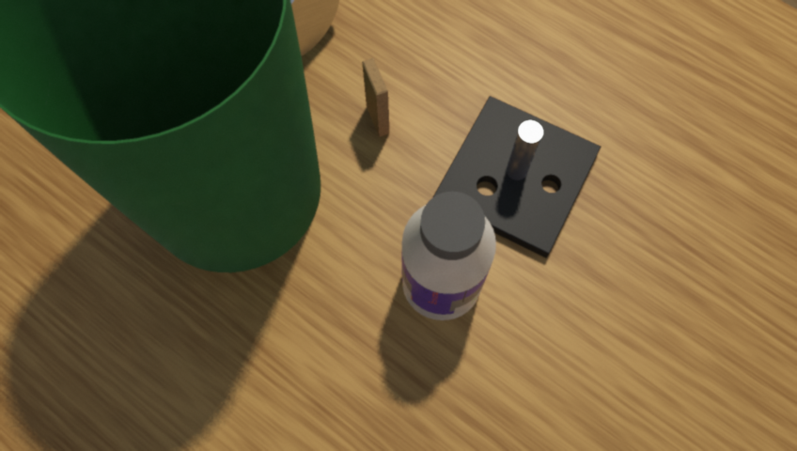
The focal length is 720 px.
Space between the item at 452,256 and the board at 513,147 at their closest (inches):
0.7
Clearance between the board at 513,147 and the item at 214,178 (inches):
2.7
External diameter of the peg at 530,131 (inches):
0.5
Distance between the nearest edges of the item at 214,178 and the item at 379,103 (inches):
1.6
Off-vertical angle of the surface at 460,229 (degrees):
90
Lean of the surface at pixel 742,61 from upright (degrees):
90
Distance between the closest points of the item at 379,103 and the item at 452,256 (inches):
3.1
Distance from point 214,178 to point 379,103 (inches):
5.8
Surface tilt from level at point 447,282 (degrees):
62
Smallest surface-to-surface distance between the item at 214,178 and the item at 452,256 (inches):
2.4
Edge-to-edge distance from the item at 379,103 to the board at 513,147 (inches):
1.8
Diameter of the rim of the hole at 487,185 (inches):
0.5
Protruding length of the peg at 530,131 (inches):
2.0
